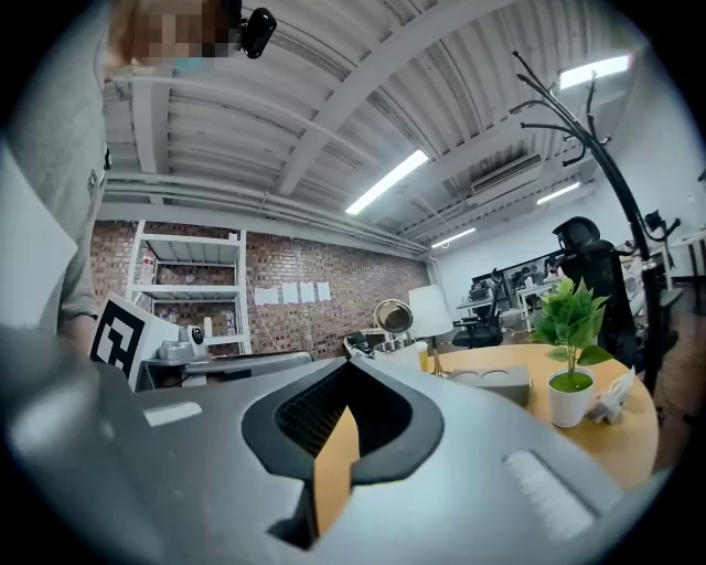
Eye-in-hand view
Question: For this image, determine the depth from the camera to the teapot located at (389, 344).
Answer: It's 516 mm away.

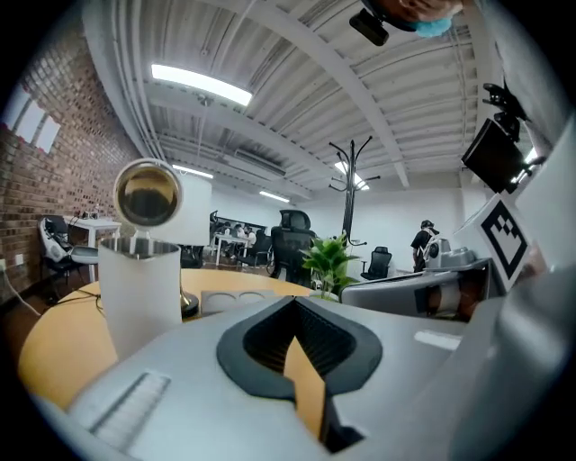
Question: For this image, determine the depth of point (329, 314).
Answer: It's 78 mm away.

